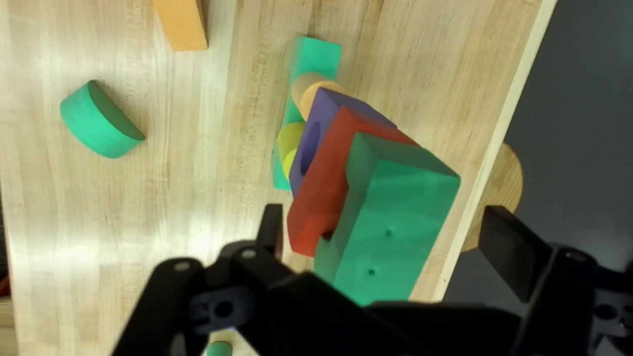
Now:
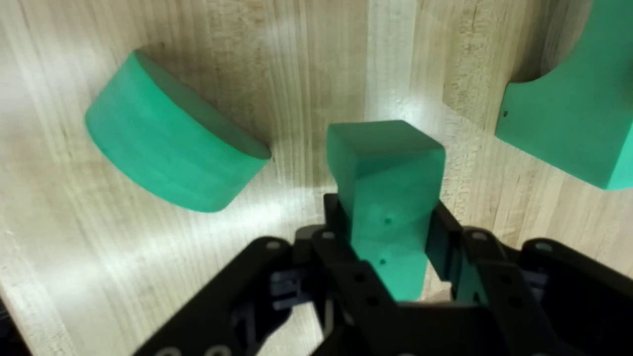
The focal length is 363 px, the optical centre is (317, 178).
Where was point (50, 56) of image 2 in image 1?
[55, 75]
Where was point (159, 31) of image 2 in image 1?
[103, 75]
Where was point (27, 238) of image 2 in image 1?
[20, 149]
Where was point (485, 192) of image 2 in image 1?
[268, 193]
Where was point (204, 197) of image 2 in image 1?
[100, 147]
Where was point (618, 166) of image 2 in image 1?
[273, 175]
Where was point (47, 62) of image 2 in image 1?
[53, 77]
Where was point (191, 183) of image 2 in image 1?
[94, 139]
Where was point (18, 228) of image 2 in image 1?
[18, 143]
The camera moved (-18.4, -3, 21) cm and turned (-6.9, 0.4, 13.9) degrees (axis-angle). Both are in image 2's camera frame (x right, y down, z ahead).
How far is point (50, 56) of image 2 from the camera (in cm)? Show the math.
In image 1: (55, 75)
Lens distortion: small
Without the rotation = (55, 75) rotated by (6.9, -0.4, -13.9) degrees = (20, 96)
Shift in y = 96 − 56 = 40 px
Pixels from centre = 96 − 178 = -82 px
Depth = (focal length × move down − pixels from centre × move ahead) / shift = (363 × (-3) − (-82) × 21) / 40 = (-1089 − (-1722)) / 40 = 633 / 40 = 15.8 cm
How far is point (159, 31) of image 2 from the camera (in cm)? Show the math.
In image 1: (103, 75)
Lens distortion: small
Without the rotation = (103, 75) rotated by (6.9, -0.4, -13.9) degrees = (68, 84)
Shift in x = 68 − 159 = -91 px
Pixels from centre = 68 − 317 = -249 px
Depth = (focal length × move right − pixels from centre × move ahead) / shift = (363 × (-18.4) − (-249) × 21) / (-91) = (-6679.2 − (-5229)) / (-91) = -1450.2 / (-91) = 15.9 cm
